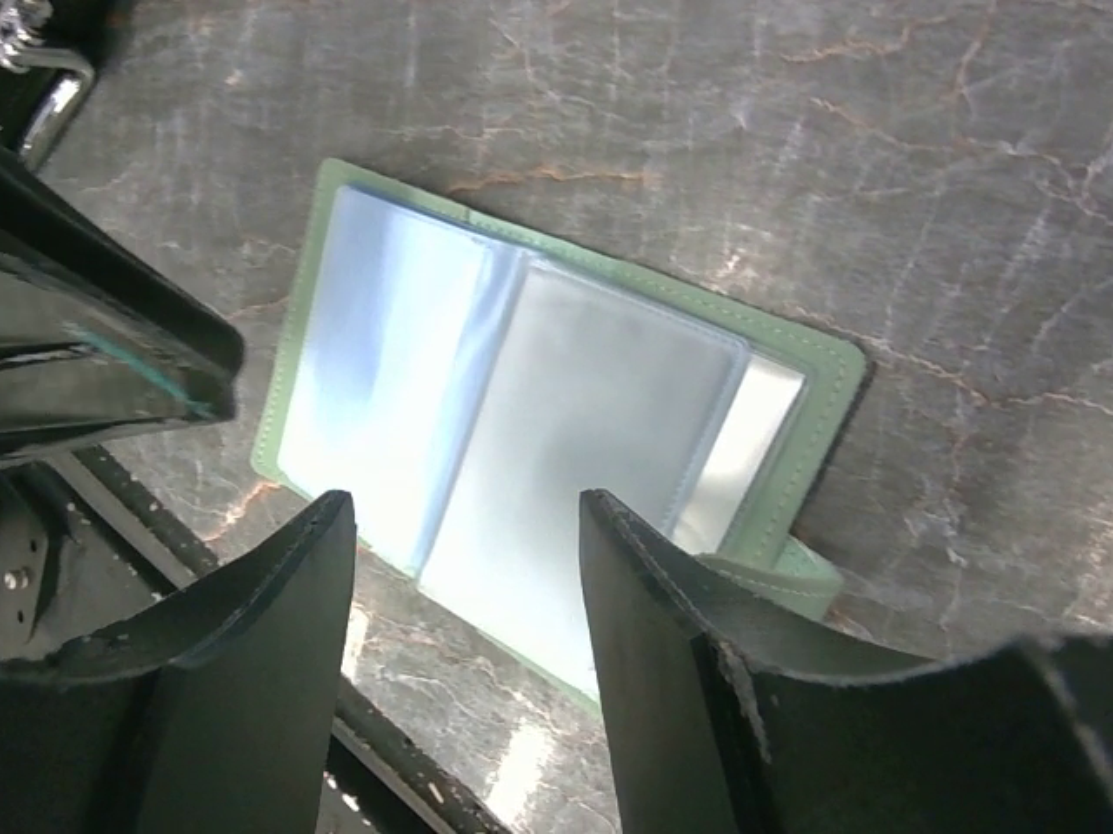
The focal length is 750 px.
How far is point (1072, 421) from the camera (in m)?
0.131
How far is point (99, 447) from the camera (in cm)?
32.4
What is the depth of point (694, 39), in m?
0.165
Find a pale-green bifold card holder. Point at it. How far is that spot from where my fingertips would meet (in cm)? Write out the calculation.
Where the fingertips would meet: pixel (467, 506), depth ~ 14.9 cm
Pale-green bifold card holder: pixel (510, 374), depth ~ 19.0 cm
Ahead = object depth - fingertip depth = 19.0 - 14.9 = 4.1 cm
Right of the fingertips ~ 1.1 cm
Down from the fingertips ~ -2.9 cm
Total distance = sqrt(ahead**2 + right**2 + down**2) = sqrt(4.1**2 + 1.1**2 + (-2.9)**2) = 5.1 cm
